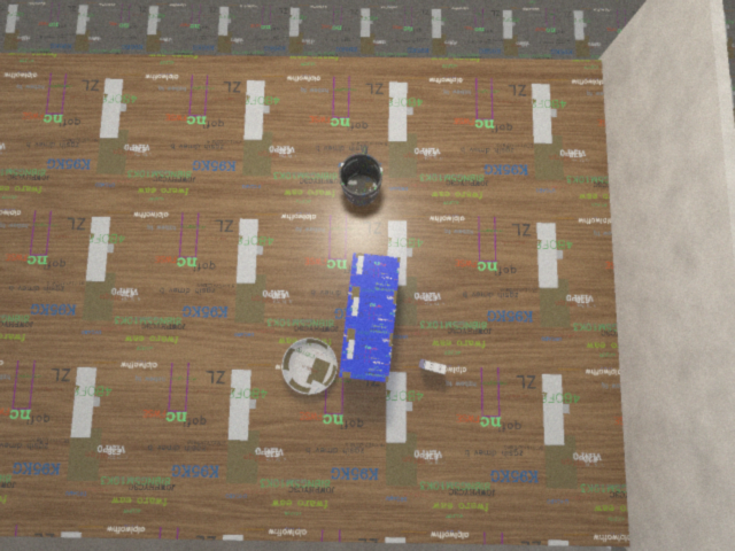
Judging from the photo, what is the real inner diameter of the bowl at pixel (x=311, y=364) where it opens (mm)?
112
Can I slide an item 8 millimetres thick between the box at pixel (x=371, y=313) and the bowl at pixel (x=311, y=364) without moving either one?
Yes.
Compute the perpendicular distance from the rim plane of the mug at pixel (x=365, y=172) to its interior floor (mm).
102
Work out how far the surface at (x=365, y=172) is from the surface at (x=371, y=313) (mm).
354
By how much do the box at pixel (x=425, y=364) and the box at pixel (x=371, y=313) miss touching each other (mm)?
70
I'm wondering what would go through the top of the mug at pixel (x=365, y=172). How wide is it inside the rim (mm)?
82
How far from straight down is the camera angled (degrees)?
8
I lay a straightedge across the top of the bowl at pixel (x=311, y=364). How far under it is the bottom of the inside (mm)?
34
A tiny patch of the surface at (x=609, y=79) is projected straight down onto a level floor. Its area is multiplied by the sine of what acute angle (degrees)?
1
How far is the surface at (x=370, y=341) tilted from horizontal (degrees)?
0
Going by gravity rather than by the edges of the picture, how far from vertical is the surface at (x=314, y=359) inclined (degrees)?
90
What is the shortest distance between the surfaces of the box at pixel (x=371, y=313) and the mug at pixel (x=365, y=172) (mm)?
129
